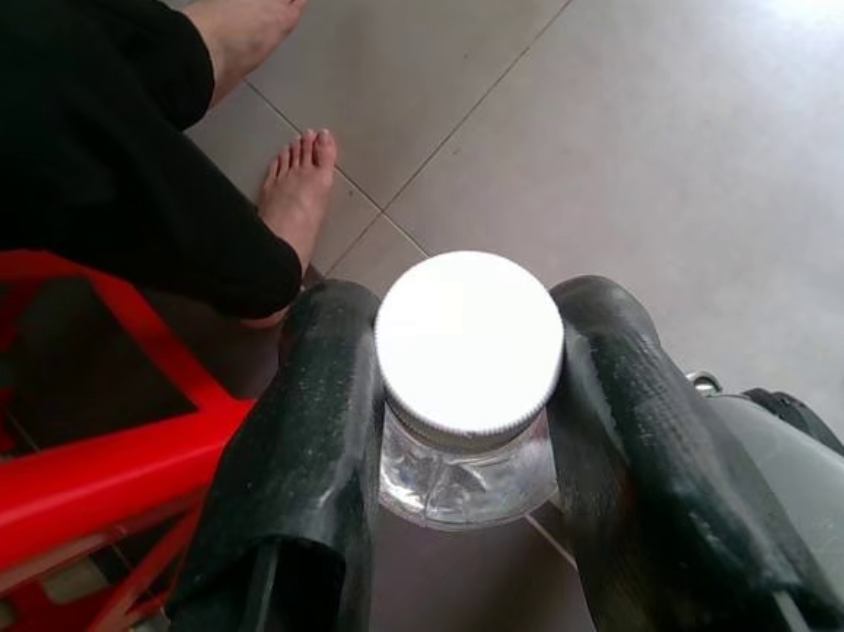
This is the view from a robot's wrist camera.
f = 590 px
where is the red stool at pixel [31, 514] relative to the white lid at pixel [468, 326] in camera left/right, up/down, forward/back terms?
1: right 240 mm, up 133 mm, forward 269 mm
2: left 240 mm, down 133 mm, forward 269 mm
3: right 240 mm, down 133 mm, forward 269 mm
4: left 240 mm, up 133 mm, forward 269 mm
2
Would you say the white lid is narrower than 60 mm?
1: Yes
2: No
1
